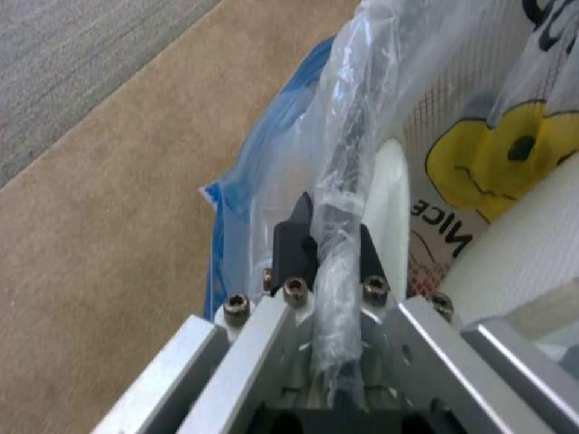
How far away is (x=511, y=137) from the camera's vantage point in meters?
0.171

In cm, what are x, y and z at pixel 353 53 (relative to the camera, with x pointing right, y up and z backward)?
(2.7, 5.2, -12.1)

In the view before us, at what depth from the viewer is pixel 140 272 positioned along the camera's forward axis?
438 millimetres

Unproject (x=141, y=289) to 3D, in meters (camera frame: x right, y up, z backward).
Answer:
(-0.220, -0.079, -0.428)

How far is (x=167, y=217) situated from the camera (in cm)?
48.2

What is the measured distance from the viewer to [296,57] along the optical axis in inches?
27.72

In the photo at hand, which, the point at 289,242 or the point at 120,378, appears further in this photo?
the point at 120,378

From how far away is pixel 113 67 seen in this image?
61.1cm

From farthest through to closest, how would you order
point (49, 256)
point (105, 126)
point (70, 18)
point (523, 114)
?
point (70, 18) → point (105, 126) → point (49, 256) → point (523, 114)

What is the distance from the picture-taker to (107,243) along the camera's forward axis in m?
0.448

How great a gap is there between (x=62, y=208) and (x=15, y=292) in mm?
109

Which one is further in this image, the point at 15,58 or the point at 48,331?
the point at 15,58

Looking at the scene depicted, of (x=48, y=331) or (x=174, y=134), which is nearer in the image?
(x=48, y=331)

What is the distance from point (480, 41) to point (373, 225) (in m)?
0.087

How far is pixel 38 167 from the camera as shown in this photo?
19.09 inches

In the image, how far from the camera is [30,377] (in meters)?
0.363

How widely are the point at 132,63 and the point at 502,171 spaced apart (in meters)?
0.688

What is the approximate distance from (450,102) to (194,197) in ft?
1.398

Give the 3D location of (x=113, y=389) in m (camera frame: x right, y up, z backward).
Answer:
(-0.228, -0.166, -0.371)

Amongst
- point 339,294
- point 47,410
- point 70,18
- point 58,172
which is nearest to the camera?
point 339,294

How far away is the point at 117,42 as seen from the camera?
64.5 centimetres

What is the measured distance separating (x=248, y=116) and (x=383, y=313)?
0.552m

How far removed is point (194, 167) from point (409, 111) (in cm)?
43.7
